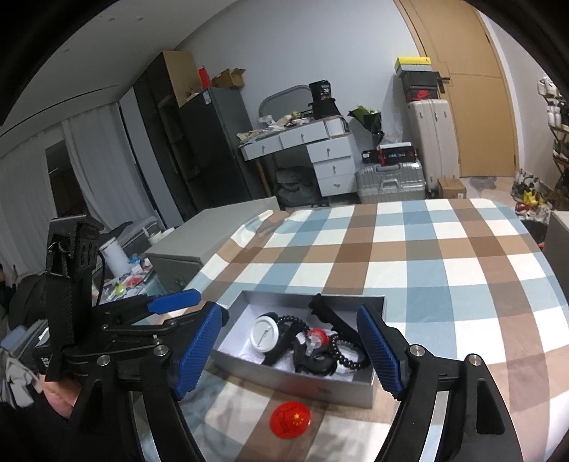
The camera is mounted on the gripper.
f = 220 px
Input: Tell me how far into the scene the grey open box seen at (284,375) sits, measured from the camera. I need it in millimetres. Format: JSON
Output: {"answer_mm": 164}
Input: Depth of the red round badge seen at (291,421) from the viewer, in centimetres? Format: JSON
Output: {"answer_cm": 16.2}
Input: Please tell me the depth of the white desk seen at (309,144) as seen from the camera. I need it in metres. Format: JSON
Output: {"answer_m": 1.597}
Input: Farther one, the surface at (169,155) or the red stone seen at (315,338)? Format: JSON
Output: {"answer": "surface at (169,155)"}
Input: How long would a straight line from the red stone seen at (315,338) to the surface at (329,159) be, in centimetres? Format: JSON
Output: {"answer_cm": 164.2}
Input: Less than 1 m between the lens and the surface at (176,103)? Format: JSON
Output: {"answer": false}
